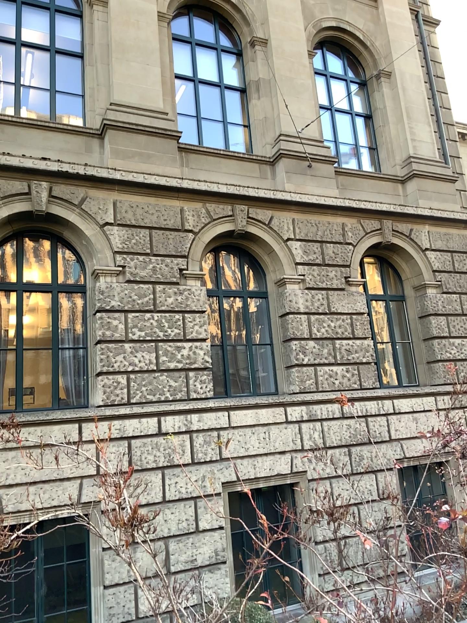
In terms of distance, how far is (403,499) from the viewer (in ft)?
8.55

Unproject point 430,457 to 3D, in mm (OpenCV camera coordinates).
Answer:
(1102, 849, 2867)

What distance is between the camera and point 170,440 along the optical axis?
2084 millimetres

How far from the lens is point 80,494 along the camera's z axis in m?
1.93

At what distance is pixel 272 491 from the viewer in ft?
9.68

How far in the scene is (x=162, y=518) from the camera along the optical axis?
6.54 feet

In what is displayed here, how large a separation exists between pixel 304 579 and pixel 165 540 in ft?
1.76

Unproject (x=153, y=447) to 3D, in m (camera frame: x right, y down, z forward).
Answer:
(-0.31, 0.56, 2.03)

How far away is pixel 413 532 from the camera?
240 centimetres

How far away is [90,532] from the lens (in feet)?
6.23

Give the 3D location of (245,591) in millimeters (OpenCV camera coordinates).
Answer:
(50, 1087, 1956)

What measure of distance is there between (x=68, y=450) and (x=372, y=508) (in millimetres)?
1519

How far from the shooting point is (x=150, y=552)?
6.38 ft

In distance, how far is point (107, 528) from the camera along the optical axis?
1.65 m
